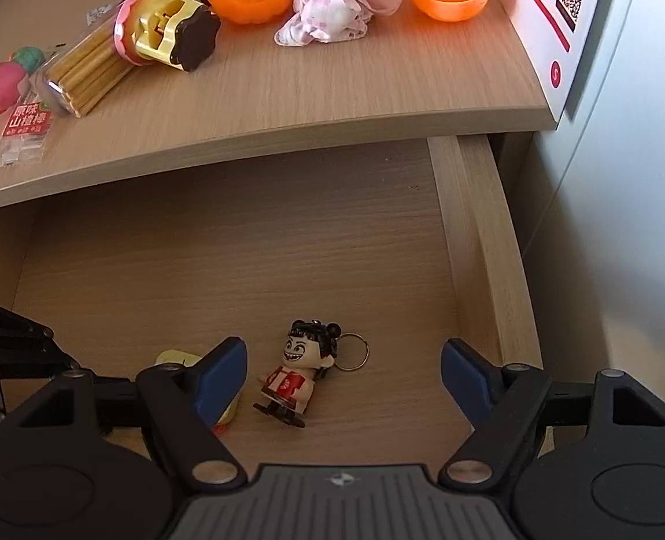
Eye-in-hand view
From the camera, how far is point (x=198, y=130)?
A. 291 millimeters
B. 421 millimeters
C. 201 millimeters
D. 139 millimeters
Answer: C
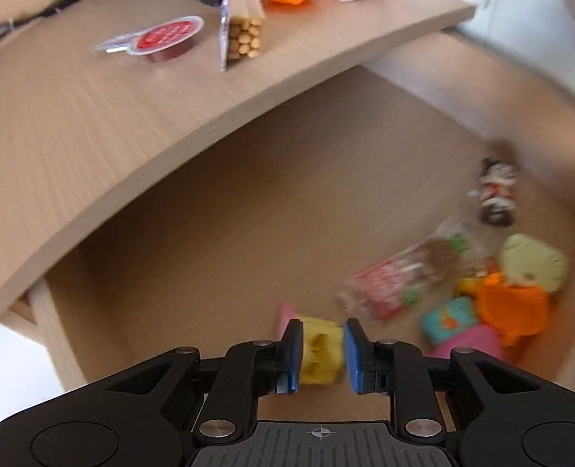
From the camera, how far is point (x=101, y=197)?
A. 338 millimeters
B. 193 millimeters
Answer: B
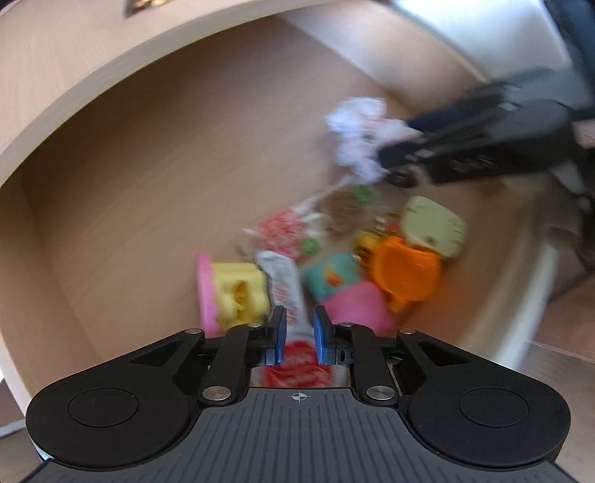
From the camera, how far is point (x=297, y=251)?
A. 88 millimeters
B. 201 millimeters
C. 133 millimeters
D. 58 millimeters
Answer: B
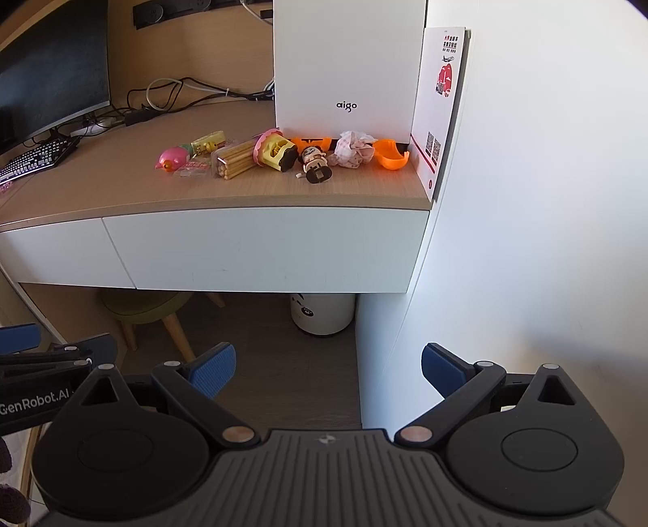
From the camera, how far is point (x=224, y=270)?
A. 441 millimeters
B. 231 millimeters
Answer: A
